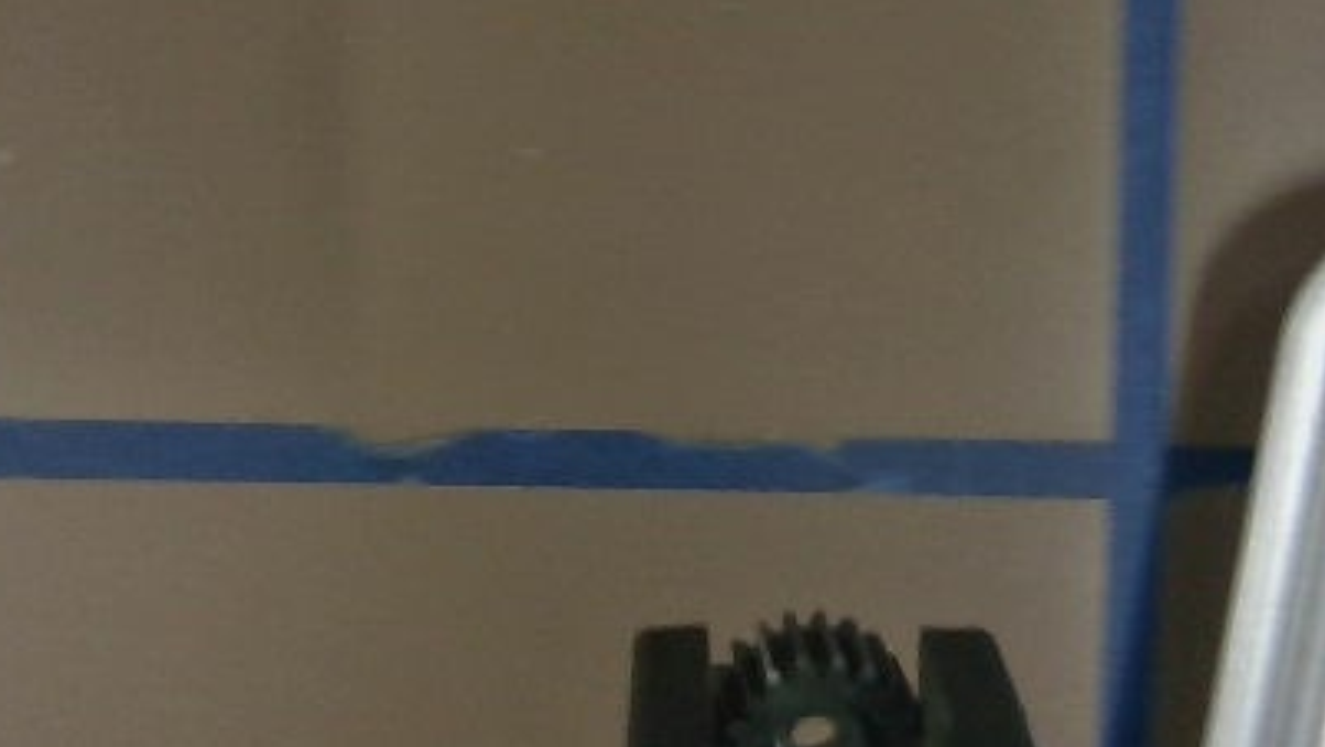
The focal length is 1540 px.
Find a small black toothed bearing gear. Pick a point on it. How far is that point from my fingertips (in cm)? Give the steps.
Where the fingertips would meet: pixel (813, 728), depth ≈ 16.0 cm
Small black toothed bearing gear: pixel (814, 702), depth ≈ 14.1 cm
Ahead = object depth - fingertip depth = 14.1 - 16.0 = -1.9 cm
Right of the fingertips ≈ -0.1 cm
Down from the fingertips ≈ -0.9 cm
Distance = √(ahead² + right² + down²) = √((-1.9)² + (-0.1)² + (-0.9)²) = 2.1 cm
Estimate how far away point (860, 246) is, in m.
0.255
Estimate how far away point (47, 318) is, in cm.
24.8
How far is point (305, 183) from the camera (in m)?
0.248
